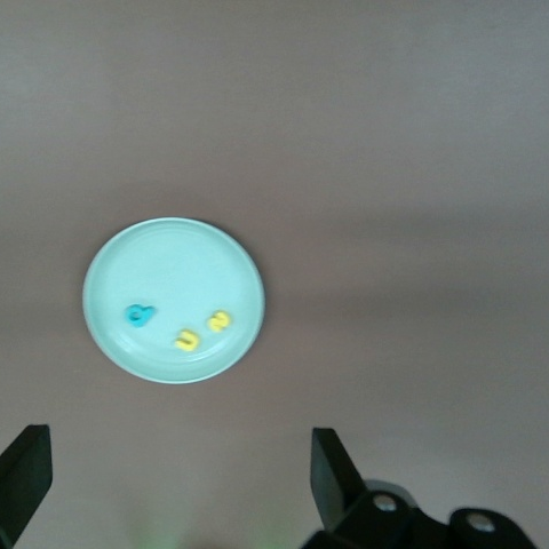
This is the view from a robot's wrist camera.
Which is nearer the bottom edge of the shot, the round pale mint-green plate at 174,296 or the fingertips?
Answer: the fingertips
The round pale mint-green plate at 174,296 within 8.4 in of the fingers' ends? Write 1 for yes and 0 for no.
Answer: 0
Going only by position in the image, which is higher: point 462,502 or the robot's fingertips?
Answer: the robot's fingertips
